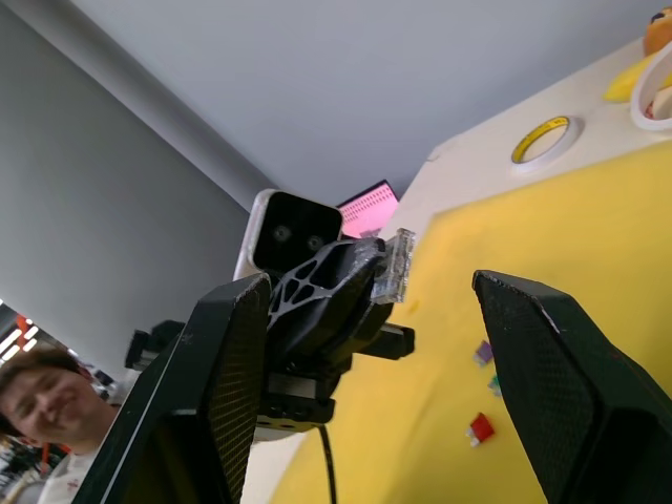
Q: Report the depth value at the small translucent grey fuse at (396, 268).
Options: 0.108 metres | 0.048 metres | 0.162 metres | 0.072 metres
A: 0.108 metres
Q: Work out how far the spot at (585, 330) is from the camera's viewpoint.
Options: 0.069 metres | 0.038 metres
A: 0.069 metres
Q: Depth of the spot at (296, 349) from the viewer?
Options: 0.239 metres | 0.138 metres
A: 0.138 metres
